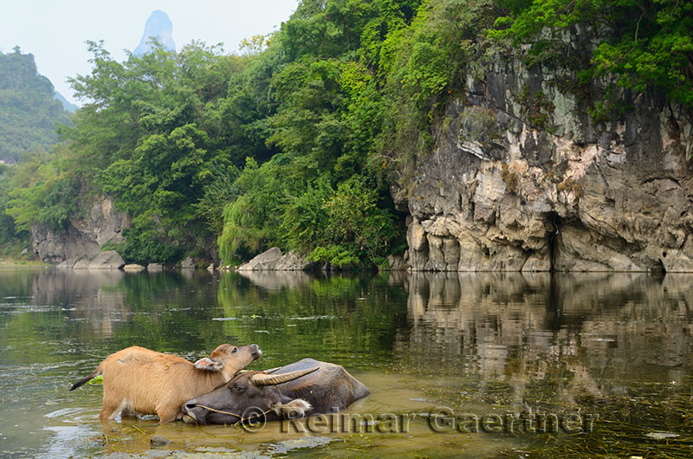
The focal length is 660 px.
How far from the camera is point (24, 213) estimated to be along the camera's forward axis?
68.9 m

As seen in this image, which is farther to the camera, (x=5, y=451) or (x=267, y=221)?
(x=267, y=221)

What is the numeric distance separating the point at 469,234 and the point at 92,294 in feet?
56.4

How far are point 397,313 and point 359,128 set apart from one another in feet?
79.9

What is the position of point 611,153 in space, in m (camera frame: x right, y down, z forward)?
(11.04, -3.16, 27.52)

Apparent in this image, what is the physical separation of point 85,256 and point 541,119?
51.7 metres

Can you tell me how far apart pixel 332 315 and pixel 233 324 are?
2440mm

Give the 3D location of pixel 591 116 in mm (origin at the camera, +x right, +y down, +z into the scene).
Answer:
(10293, -4755, 27750)

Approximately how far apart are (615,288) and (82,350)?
15574 millimetres

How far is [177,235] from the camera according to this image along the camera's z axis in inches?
2135

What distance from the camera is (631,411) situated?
19.8 ft

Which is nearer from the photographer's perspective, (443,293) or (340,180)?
(443,293)

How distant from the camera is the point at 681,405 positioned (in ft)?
20.2

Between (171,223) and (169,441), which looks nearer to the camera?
(169,441)

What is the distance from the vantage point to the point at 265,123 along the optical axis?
52031 millimetres

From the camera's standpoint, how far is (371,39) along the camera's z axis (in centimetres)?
4031

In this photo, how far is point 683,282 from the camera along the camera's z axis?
2153 cm

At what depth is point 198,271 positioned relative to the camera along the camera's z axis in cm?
4688

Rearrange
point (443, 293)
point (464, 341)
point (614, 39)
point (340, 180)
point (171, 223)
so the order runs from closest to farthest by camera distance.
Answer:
point (464, 341) → point (443, 293) → point (614, 39) → point (340, 180) → point (171, 223)

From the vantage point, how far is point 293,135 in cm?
4241

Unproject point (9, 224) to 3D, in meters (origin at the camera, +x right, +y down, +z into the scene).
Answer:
(-39.56, -0.56, 77.56)

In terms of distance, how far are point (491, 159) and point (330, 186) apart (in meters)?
11.4

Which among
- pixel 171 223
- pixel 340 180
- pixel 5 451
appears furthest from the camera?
pixel 171 223
